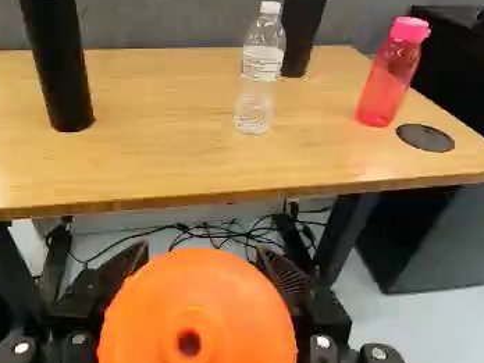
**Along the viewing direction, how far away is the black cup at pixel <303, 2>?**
Approximately 66.6 cm.

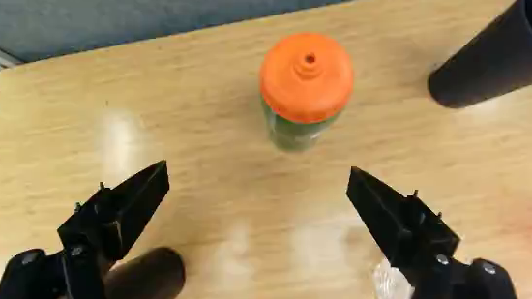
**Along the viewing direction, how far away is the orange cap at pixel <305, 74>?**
Approximately 16.2 cm.

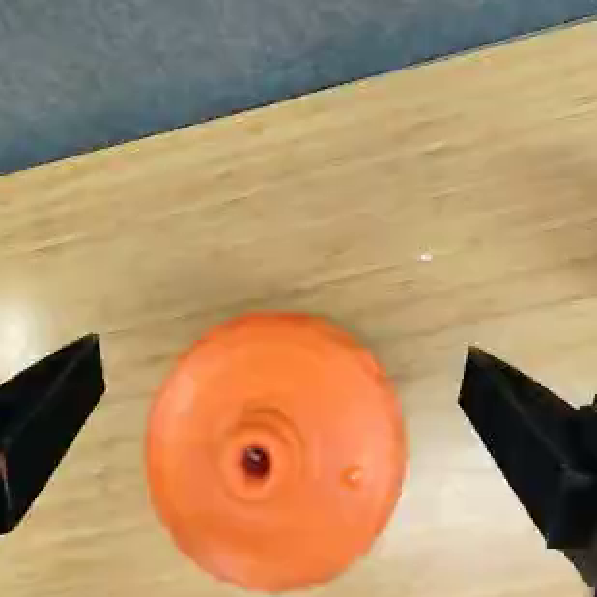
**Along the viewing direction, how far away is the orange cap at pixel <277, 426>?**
Approximately 11.1 cm.

